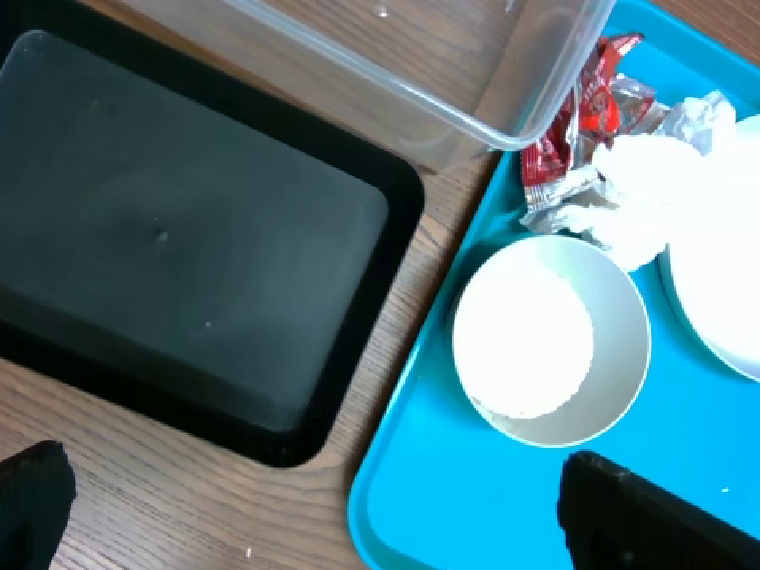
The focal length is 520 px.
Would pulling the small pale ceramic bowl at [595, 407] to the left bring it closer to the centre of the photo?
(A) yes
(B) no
A
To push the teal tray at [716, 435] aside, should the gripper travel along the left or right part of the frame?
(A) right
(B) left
A
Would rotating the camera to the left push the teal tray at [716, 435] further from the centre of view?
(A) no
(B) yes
B
